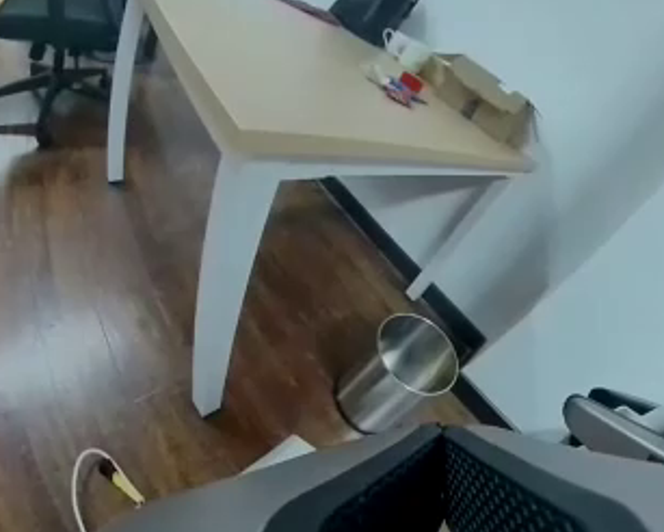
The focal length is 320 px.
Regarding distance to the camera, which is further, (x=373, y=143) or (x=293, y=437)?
(x=293, y=437)

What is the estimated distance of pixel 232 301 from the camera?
0.518 meters

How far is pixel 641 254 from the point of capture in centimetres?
55.9

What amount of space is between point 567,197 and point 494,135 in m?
0.344

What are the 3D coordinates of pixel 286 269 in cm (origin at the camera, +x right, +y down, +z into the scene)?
(-16.8, 1.2, 125.2)

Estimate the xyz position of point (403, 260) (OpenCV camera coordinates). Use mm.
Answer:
(314, -24, 1448)

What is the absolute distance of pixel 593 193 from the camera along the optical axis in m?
0.793

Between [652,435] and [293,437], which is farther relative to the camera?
[293,437]

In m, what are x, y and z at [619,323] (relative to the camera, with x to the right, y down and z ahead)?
(0.741, 0.167, 0.632)

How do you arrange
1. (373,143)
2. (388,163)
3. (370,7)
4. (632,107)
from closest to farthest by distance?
(373,143) < (388,163) < (632,107) < (370,7)

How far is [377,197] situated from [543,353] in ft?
3.233

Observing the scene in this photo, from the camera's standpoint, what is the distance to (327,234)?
147.6cm

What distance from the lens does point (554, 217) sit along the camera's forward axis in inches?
35.87

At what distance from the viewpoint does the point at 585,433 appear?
0.165 metres

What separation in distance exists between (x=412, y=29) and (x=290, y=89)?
44.35 inches

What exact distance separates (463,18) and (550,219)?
842 mm

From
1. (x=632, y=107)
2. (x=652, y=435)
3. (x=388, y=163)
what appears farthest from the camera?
(x=632, y=107)

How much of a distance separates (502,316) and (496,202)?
46.0 cm

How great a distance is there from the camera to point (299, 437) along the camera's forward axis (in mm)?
846

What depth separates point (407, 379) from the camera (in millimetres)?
919

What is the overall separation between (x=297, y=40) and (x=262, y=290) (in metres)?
0.771

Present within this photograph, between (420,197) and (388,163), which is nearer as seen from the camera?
(388,163)

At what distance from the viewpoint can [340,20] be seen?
1.103 meters
